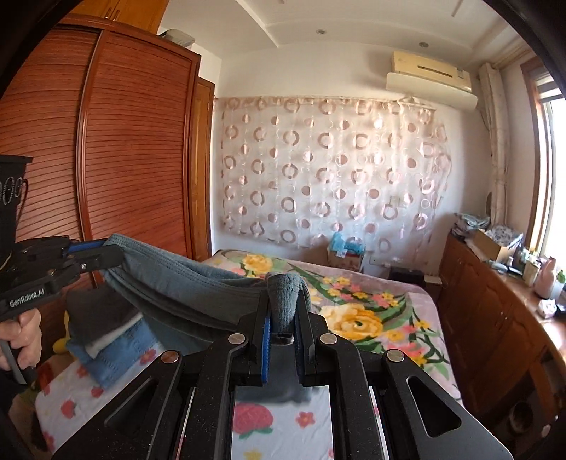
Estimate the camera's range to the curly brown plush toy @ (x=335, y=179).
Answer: I'd need a view that shows the curly brown plush toy, and this one doesn't.
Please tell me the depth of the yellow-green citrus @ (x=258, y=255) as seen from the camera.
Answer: No yellow-green citrus in view, so I can't say.
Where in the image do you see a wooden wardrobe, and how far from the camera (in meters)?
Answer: (x=124, y=159), 0.73 m
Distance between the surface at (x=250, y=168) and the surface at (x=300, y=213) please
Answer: roughly 0.63 m
